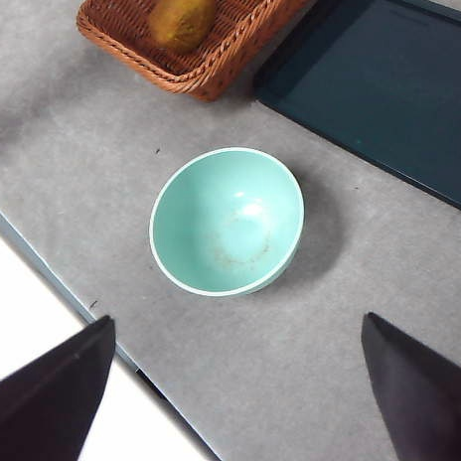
How far forward along the gripper's pointing direction does the golden fruit at (182, 14) sit relative to the gripper's fingertips, in centimetres? A rough figure will do. Number only.
38
Which is closest to the pincers, the plate at (419, 94) or the bowl at (228, 222)?
bowl
For the golden fruit at (182, 14), give the up-or-down offset from the gripper's boresight in the wrist image. [centimetres] A rough figure will do. Number only. Positive means down.
-10
What's the horizontal offset of the golden fruit at (182, 14) from the tool tip in this view, in centimetres? A rough figure will do. Number only. Positive means right.
-6
